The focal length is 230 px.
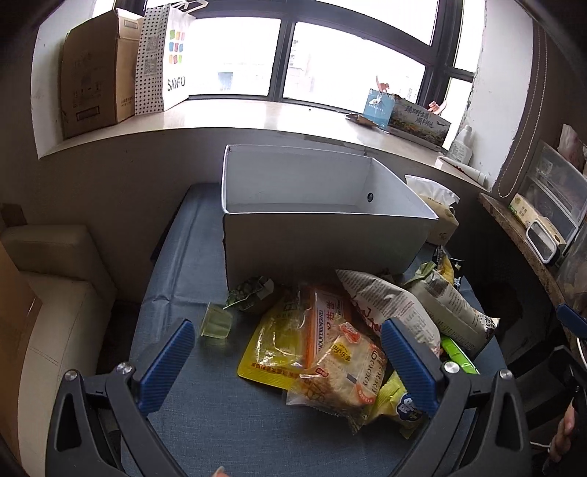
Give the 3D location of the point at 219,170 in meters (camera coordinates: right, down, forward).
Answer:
(-0.154, -0.184, 0.451)

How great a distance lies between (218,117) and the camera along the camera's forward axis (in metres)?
0.46

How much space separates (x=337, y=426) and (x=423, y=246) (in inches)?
15.66

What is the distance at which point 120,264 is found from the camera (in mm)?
604

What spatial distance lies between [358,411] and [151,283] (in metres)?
0.29

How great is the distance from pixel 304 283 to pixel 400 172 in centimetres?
42.2

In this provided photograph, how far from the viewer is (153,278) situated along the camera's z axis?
27.4cm

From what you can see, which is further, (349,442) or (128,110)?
(128,110)

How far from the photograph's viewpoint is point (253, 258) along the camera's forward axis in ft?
0.82

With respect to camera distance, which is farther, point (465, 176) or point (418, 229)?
point (465, 176)

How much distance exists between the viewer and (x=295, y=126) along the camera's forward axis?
18.13 inches

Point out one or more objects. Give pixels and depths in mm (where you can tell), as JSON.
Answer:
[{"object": "beige seat", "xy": [55, 264]}, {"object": "yellow packet", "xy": [273, 348], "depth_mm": 221}, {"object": "small jelly cup", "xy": [217, 323], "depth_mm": 220}, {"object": "orange cracker bag", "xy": [341, 371], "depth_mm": 177}, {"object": "empty white box", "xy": [315, 239], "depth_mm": 250}]

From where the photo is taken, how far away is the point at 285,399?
0.640 ft

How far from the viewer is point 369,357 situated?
196 millimetres

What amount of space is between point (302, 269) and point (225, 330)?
0.391 feet

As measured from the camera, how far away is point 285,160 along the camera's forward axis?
38.2cm

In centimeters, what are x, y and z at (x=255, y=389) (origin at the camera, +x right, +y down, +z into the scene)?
(-3.5, 13.7, 19.8)

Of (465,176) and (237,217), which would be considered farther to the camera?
(465,176)
